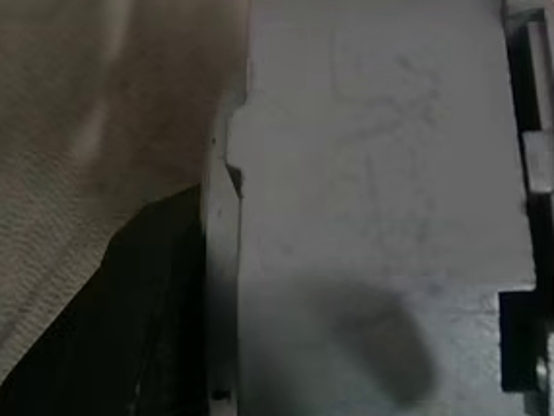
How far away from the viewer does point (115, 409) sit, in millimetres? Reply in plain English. Point (115, 409) lies at roughly 64 millimetres from the camera.
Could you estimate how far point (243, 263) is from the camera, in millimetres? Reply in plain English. In this image, the depth of point (243, 263) is roughly 74 millimetres.
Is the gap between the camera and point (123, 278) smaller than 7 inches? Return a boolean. true
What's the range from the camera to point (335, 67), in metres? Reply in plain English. In this image, the depth of point (335, 67) is roughly 0.083 metres.
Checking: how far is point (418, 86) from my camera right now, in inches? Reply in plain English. The range from the camera to point (418, 86) is 3.2 inches.
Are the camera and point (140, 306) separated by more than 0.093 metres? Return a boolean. false
